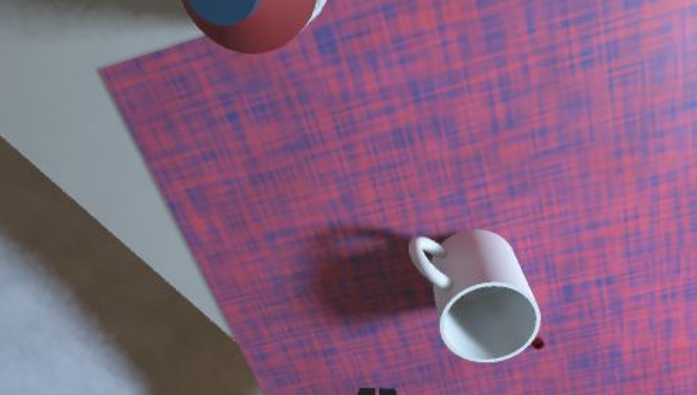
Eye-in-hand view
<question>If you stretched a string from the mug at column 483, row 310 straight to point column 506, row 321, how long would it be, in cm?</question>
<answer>The segment joining the mug at column 483, row 310 and point column 506, row 321 has a length of 2.8 cm.</answer>
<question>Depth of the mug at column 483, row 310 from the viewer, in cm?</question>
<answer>The mug at column 483, row 310 is at a depth of 43.5 cm.</answer>
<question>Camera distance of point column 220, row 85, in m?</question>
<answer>Measured from the camera, point column 220, row 85 is 0.387 m away.</answer>
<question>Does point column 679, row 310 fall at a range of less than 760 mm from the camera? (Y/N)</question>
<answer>Y</answer>
